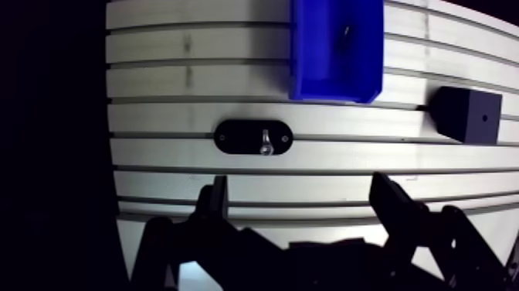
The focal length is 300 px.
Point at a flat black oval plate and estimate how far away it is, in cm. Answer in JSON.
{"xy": [235, 138], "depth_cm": 38.5}
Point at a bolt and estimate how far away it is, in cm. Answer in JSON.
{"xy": [265, 142], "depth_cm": 37.2}
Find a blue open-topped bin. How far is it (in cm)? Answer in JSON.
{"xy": [332, 88], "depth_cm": 36.2}
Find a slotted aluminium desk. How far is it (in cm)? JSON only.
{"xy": [194, 77], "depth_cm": 38.1}
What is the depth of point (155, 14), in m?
0.361
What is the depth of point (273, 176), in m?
0.413
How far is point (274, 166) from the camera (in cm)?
40.9
